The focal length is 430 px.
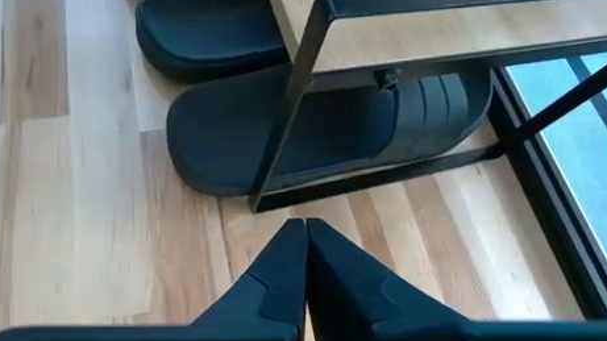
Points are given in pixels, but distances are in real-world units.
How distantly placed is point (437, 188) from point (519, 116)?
0.093 m

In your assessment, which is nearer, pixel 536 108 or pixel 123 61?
pixel 123 61

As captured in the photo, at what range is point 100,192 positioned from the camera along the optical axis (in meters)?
0.263

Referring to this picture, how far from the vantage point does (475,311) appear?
294mm

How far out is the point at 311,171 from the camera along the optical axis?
0.279m

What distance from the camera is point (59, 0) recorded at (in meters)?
0.312

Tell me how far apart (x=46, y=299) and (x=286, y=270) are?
0.219 m

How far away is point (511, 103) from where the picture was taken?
0.353 meters

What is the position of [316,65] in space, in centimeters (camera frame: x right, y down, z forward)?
(0.5, -3.8, 15.5)

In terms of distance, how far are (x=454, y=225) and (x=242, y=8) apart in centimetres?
22.3

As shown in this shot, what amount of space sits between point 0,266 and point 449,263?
282mm

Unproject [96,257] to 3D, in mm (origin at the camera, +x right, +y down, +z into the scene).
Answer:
(-124, 52, 248)

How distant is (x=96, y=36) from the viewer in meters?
0.308

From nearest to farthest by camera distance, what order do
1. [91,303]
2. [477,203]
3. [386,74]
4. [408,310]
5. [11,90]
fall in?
1. [408,310]
2. [386,74]
3. [91,303]
4. [11,90]
5. [477,203]

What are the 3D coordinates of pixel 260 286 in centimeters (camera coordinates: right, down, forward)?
(-0.7, 1.9, 6.9)

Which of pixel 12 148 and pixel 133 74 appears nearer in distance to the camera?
pixel 12 148

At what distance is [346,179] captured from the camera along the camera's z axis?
30.8 cm

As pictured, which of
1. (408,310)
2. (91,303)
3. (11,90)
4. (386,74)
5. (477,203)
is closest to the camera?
(408,310)

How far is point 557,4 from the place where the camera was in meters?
0.203

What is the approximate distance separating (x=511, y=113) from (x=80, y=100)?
1.061ft

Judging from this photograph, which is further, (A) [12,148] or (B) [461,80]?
(B) [461,80]

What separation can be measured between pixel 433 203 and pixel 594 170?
4.805 feet

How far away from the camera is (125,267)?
250 millimetres
